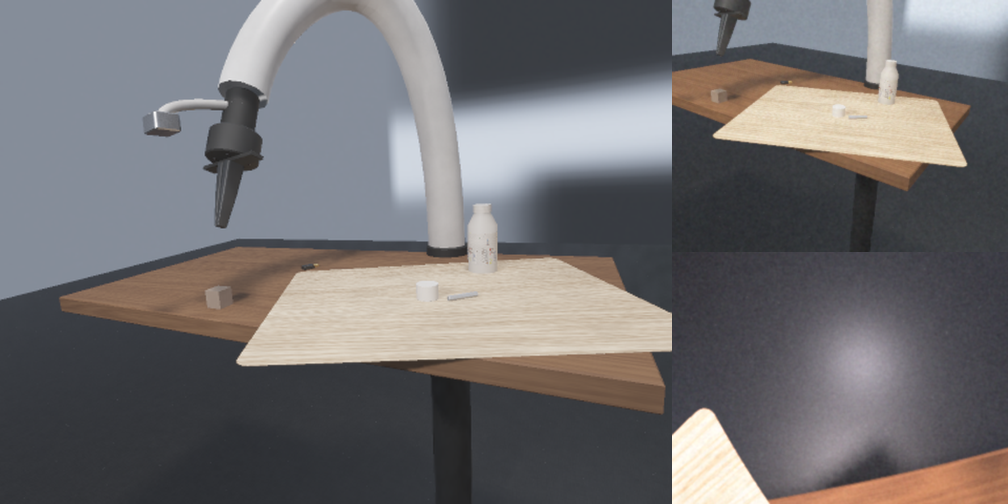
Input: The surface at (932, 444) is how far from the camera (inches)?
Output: About 37.7 inches.
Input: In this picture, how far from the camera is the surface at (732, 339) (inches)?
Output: About 46.9 inches.
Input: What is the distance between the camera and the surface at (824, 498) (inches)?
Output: About 9.8 inches.
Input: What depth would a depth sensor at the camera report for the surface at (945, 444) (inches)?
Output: About 37.4 inches.
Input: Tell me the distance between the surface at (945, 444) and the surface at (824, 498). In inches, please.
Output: About 31.4 inches.
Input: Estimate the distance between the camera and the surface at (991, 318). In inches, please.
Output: About 40.9 inches.
